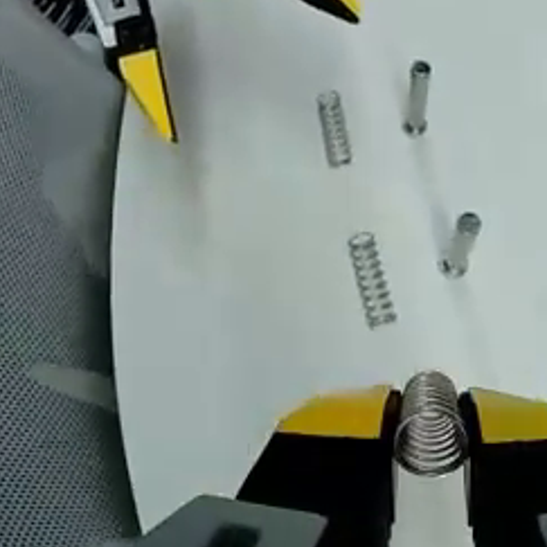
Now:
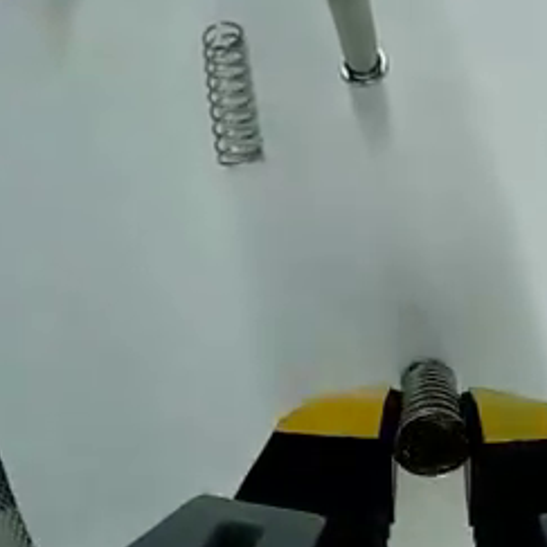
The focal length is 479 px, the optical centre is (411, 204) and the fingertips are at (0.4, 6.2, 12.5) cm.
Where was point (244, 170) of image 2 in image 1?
[380, 329]
